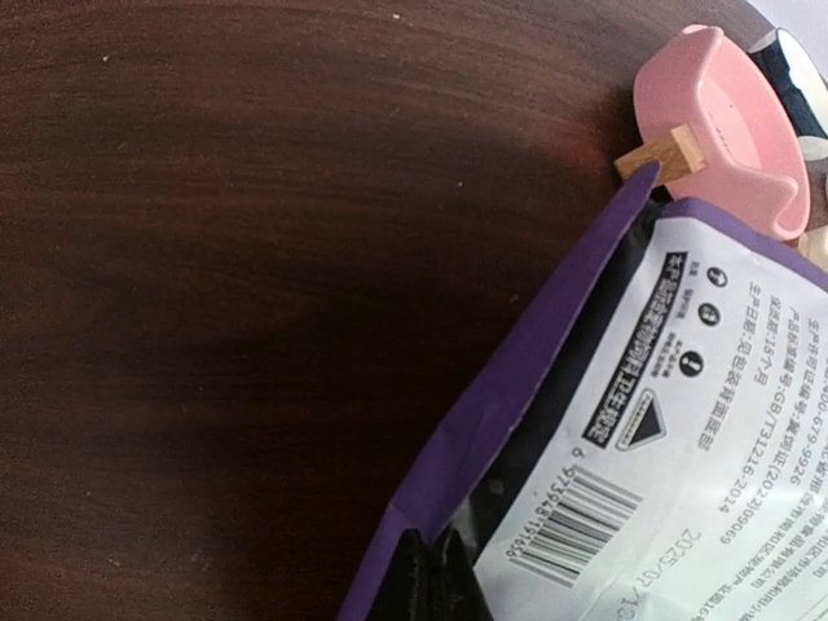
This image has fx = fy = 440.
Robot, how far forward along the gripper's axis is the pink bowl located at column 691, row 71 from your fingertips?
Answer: 4.6 inches
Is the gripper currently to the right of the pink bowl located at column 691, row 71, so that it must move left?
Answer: No
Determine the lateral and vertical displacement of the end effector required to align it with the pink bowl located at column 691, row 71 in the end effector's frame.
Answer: 4.5 inches right, 5.0 inches up
